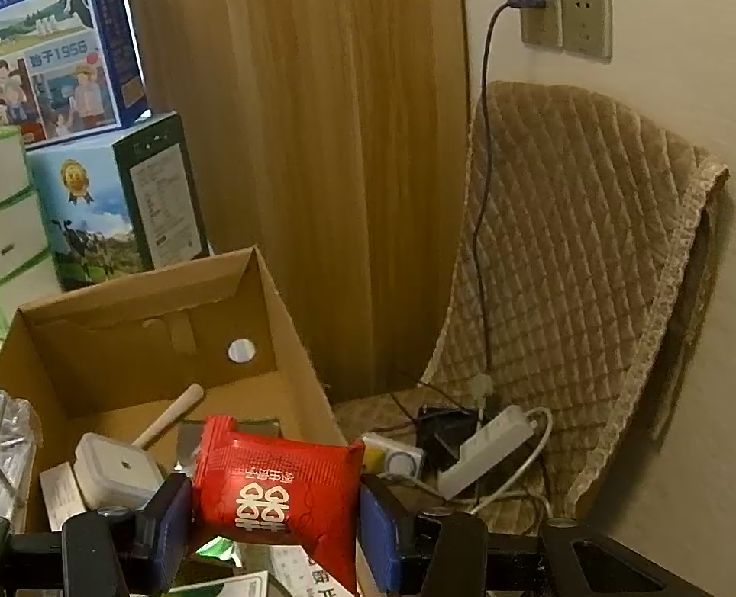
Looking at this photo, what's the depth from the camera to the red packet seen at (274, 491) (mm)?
Somewhere near 124 millimetres.
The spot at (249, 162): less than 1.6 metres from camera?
Yes.
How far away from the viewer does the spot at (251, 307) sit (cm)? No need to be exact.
I'd say 49 centimetres.
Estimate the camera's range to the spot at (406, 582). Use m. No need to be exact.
0.09 metres.
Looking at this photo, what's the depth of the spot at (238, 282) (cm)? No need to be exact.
About 47 centimetres from the camera.
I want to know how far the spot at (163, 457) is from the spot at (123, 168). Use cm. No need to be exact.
The distance is about 32 centimetres.
